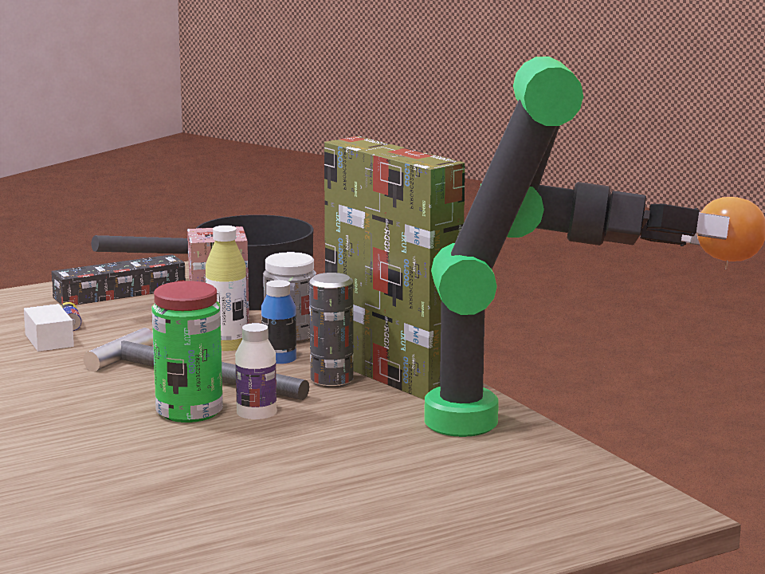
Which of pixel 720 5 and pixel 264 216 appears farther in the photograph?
pixel 720 5

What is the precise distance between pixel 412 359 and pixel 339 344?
0.303 ft

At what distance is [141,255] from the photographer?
4.90 metres

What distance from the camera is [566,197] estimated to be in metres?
1.92

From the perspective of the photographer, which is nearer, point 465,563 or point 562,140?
point 465,563

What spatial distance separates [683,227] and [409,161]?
1.099ft

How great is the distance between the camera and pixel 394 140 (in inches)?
234.84

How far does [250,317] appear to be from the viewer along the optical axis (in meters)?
2.34

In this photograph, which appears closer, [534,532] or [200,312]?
[534,532]

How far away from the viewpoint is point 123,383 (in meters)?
2.09

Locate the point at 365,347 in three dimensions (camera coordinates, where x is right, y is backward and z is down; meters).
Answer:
(-0.021, -2.104, 0.075)

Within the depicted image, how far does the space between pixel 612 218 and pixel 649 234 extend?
0.11 meters

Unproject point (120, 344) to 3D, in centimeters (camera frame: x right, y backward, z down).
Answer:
(-33.4, -215.8, 7.3)

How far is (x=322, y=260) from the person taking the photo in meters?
4.86

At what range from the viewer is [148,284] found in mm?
2435

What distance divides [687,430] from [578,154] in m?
2.06

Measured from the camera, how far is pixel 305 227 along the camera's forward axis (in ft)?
8.07
